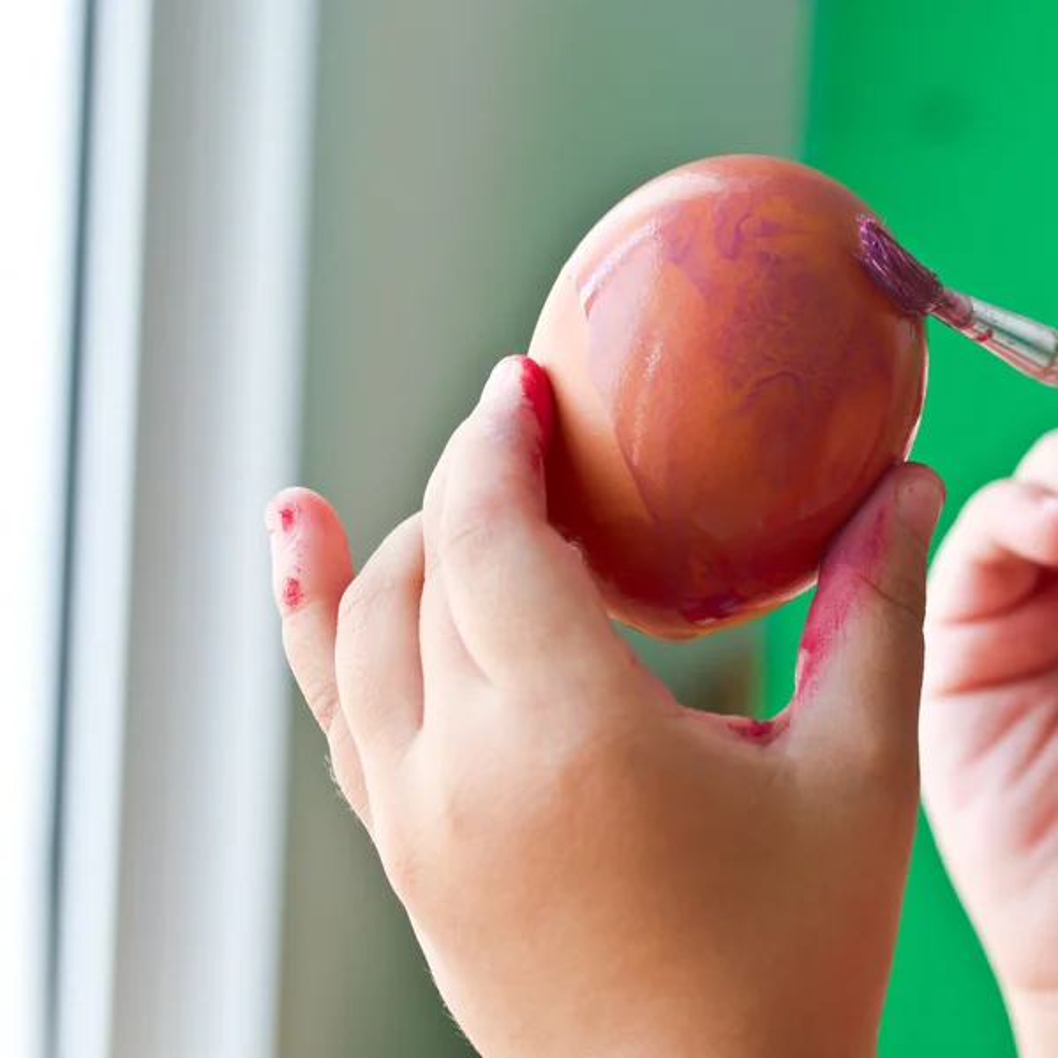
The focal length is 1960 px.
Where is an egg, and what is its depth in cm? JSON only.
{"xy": [720, 392], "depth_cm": 21.7}
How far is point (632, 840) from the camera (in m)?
0.192
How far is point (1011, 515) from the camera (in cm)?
27.9
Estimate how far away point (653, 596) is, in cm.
23.2
